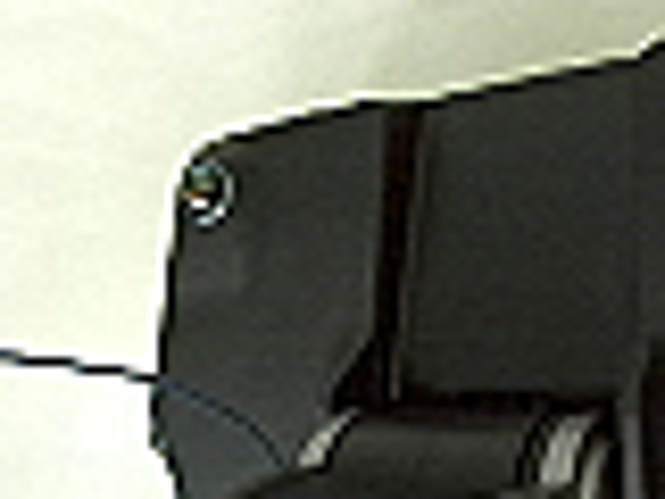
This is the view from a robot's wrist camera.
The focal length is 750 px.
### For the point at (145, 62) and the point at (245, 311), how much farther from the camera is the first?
Roughly 554 mm.

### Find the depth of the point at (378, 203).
Roughly 566 mm.

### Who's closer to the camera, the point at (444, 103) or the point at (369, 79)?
The point at (444, 103).

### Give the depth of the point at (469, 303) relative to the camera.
Roughly 531 mm.

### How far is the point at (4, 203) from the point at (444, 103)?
Roughly 984 mm.

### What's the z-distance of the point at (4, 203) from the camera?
Roughly 1364 mm.

